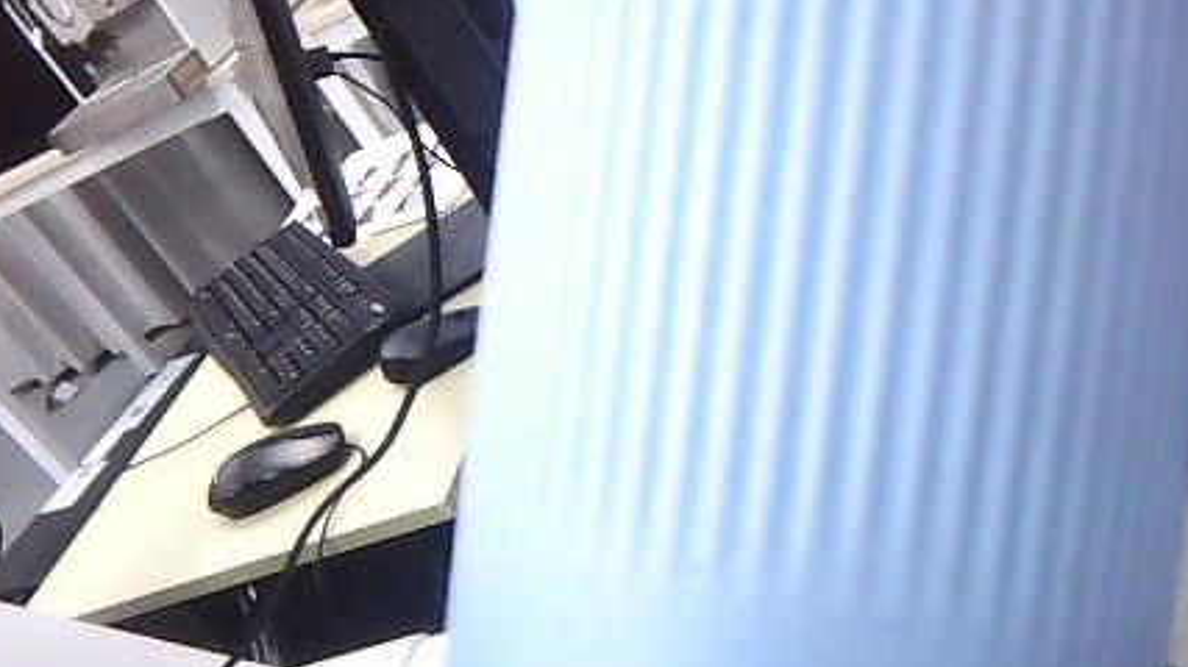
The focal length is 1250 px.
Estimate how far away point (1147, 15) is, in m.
0.091
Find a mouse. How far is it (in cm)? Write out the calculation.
Location: (282, 468)
Opposite edges: (207, 502), (344, 433)
Apparent size = √((344 - 207)² + (502 - 433)²) = 153 px
Physical size ≈ 10.8 cm
Depth = focal length · physical size / apparent size = 1250 · 10.8 / 153 = 88.2 cm
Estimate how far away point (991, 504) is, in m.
0.086
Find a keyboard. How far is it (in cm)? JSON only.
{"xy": [304, 318], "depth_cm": 107.9}
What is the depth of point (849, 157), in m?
0.086
